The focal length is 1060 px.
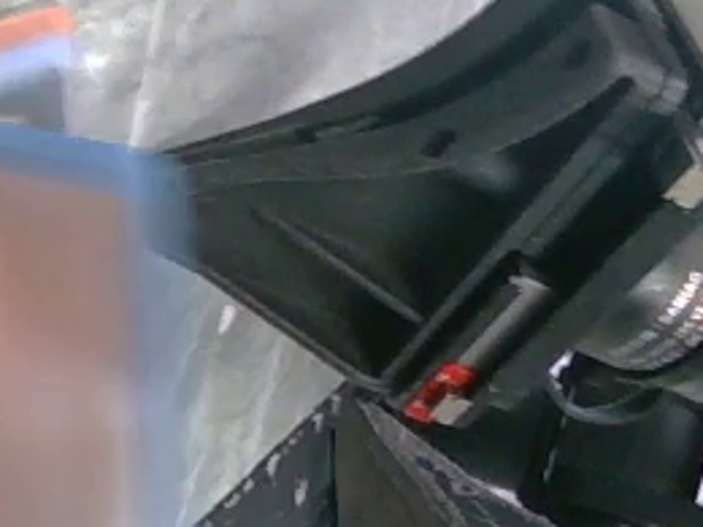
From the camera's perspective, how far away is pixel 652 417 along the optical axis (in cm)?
48.6

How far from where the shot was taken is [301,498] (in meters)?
0.448

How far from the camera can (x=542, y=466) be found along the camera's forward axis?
508 millimetres

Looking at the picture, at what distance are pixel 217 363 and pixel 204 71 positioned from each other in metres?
0.102

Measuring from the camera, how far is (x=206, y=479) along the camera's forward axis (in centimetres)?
36.3

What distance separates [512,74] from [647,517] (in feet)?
0.973

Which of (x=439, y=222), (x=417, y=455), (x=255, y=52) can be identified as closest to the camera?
(x=417, y=455)

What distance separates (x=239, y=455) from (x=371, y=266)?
0.507 ft

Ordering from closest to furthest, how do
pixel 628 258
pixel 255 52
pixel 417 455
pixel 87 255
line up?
pixel 417 455 < pixel 87 255 < pixel 628 258 < pixel 255 52

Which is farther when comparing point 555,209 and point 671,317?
point 671,317

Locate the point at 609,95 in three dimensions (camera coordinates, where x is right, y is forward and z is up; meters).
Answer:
(0.048, 0.215, 0.032)

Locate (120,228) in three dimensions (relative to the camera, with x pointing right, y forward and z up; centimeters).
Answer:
(-3.1, 14.1, 0.5)

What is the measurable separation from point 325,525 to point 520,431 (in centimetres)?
10.5

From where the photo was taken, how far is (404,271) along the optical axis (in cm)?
25.3

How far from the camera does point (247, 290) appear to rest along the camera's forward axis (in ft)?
0.844

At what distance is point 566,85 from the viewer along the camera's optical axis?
0.715 ft

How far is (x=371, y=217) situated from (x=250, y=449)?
0.561ft

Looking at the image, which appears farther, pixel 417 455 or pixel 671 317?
pixel 671 317

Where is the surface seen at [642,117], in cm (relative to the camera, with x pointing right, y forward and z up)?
(5.5, 21.6, 2.8)

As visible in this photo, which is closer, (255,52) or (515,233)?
(515,233)

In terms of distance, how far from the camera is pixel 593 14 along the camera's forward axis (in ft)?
0.721

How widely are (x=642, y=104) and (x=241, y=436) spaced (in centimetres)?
21.4

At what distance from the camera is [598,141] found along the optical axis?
0.219 metres
